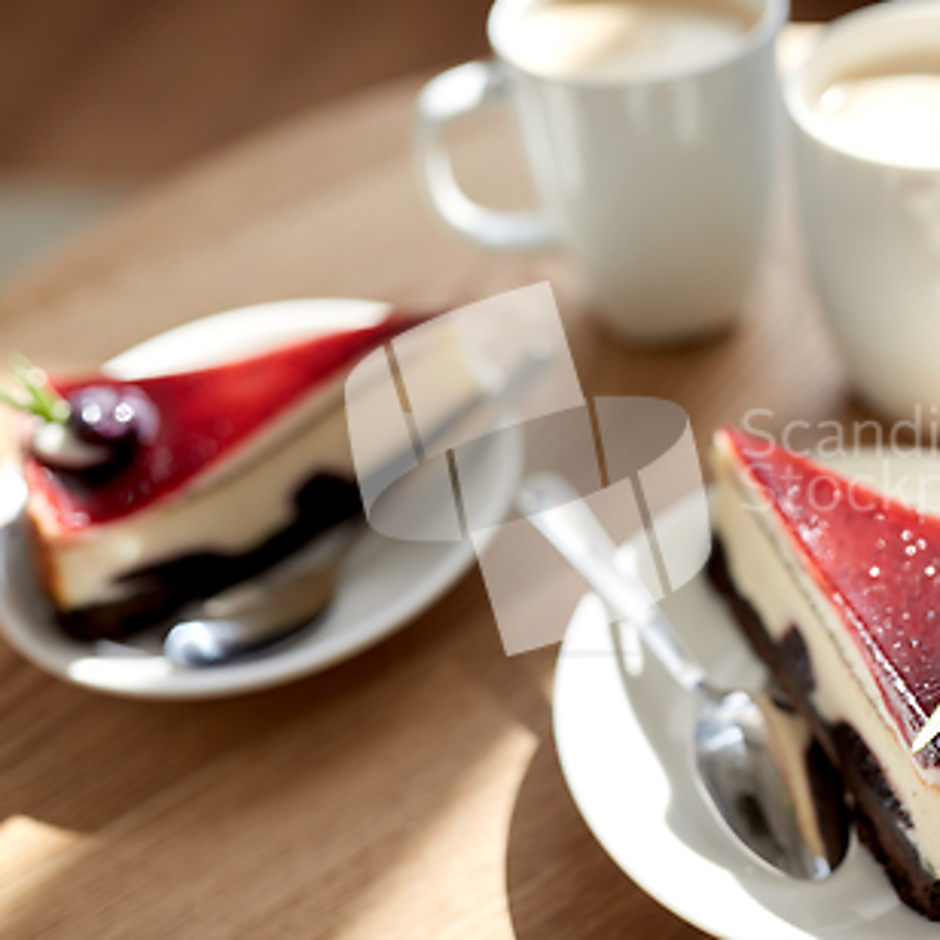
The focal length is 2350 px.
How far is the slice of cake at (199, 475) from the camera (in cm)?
63.5
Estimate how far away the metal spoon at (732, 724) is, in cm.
57.4
